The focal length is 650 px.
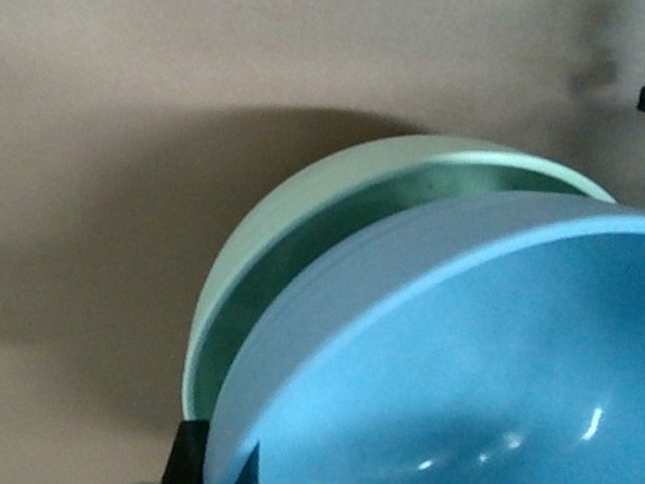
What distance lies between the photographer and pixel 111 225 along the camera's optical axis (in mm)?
193

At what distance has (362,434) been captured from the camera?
0.184m

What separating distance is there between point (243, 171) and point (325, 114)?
3.0 cm

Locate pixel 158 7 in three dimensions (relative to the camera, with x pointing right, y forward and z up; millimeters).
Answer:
(-43, 165, 61)

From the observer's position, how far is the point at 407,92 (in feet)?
0.646

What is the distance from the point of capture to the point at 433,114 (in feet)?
0.665

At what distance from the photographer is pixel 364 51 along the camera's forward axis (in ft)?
0.612

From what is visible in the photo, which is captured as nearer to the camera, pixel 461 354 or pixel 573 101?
pixel 461 354

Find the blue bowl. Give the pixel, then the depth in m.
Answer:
(505, 417), 0.190 m

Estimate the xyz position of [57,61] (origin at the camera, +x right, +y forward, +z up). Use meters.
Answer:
(-0.070, 0.165, 0.048)

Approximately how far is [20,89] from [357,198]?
0.095 metres

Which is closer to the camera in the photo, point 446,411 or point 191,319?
point 446,411

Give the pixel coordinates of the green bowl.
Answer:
[270,265]

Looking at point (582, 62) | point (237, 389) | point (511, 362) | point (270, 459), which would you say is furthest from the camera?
point (582, 62)

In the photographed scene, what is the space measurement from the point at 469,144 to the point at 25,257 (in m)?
0.133

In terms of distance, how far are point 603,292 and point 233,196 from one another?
10.5cm

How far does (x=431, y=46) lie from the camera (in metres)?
0.191

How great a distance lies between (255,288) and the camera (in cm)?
18.5

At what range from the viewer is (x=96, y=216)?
190mm
